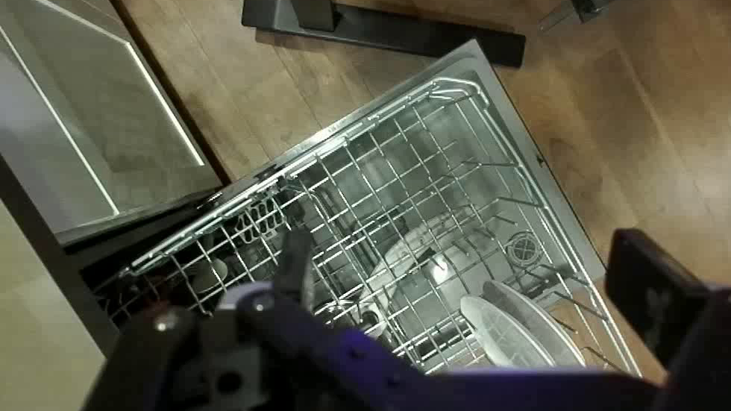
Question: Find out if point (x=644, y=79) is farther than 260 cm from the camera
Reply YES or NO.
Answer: NO.

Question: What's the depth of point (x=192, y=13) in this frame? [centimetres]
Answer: 134.0 cm.

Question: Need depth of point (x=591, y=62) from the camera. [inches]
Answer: 55.0 in.

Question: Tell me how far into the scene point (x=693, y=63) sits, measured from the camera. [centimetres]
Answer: 140.6 cm.

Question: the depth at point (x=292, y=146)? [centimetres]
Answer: 138.2 cm.

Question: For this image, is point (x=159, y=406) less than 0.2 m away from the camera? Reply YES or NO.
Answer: YES.

